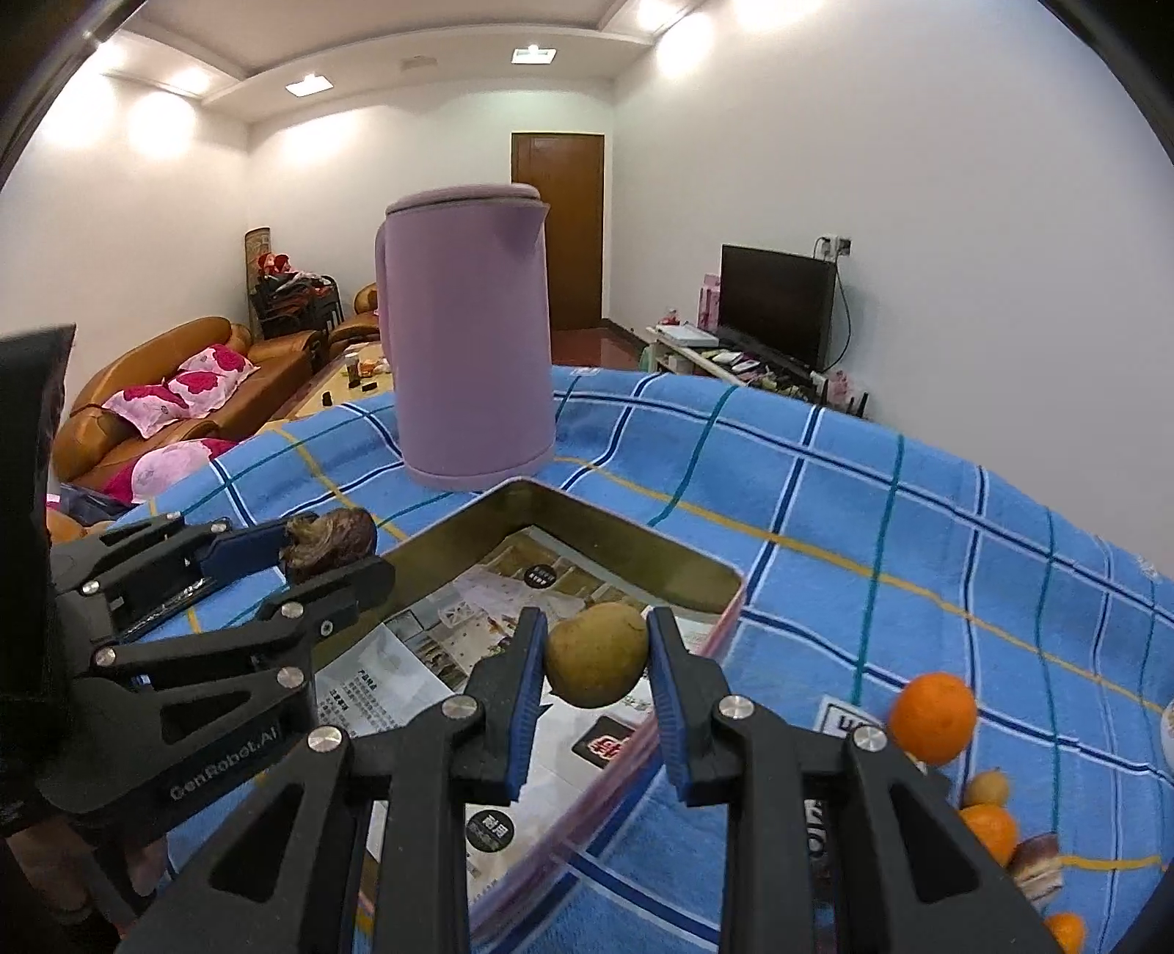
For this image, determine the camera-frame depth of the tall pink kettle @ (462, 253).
26cm
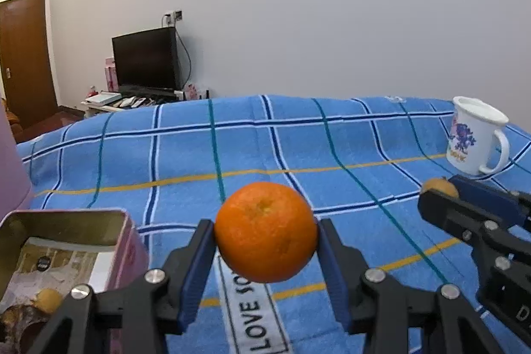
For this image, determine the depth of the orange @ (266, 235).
10cm
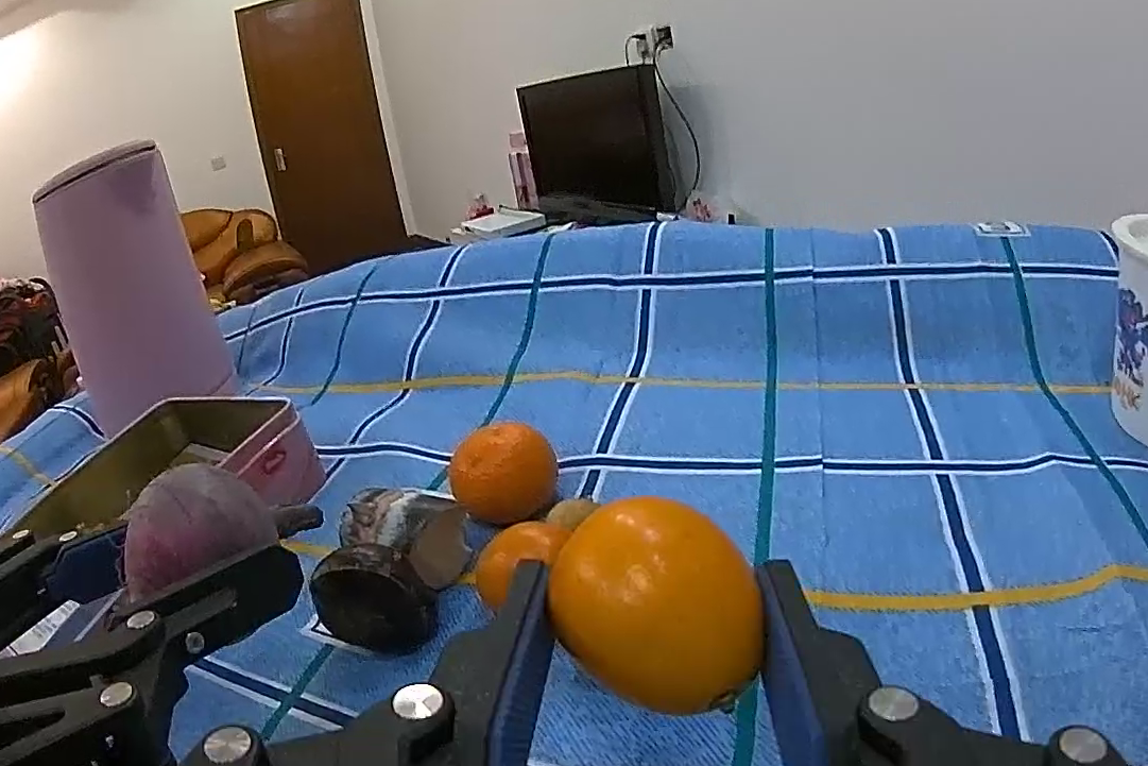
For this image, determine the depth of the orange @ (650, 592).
10cm
